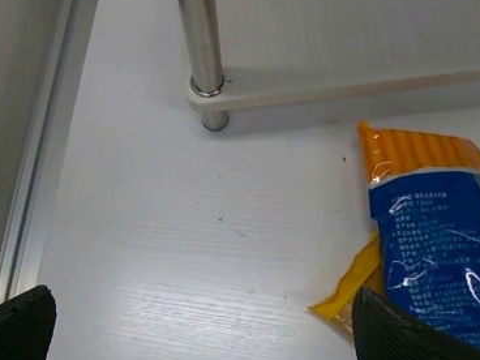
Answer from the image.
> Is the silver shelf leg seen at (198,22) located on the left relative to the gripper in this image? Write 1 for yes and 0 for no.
1
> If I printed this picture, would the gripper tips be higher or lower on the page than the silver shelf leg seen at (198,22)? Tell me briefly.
In the picture, the gripper tips appear lower than the silver shelf leg seen at (198,22).
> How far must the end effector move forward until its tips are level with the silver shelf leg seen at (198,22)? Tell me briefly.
9.5 inches along the approach axis.
